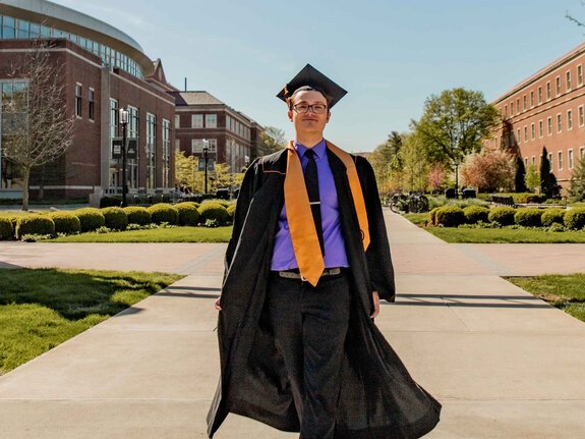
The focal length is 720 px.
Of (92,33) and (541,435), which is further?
(92,33)

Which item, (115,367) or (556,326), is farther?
(556,326)

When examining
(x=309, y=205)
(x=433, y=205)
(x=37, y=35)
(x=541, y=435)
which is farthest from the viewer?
(x=37, y=35)

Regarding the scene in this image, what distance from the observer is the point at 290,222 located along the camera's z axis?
320cm

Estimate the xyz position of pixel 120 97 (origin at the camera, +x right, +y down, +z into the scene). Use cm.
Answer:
(-1451, -1044, 6172)

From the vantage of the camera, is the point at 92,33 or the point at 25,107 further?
the point at 92,33

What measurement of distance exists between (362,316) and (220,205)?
2318 centimetres

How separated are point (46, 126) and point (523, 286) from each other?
127ft

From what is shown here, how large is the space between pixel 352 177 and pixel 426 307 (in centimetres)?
528

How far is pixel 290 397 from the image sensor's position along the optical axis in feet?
11.1

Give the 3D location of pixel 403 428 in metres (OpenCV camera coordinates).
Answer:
(0.50, 0.93, 3.32)

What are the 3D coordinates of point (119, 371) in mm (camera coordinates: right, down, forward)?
(-1280, 1115, 5646)

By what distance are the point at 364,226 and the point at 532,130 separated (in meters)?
71.2

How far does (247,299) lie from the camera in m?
3.30

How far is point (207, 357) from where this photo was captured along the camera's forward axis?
19.8ft

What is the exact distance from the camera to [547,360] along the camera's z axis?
5.76 meters

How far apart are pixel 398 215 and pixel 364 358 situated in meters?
33.0

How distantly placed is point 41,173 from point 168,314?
148 feet

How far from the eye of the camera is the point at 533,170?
6467cm

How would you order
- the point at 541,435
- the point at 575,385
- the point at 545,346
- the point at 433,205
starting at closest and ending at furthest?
1. the point at 541,435
2. the point at 575,385
3. the point at 545,346
4. the point at 433,205

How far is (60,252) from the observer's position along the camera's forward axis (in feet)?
50.1

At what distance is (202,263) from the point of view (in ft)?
43.6

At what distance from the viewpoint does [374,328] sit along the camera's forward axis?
3.38 meters
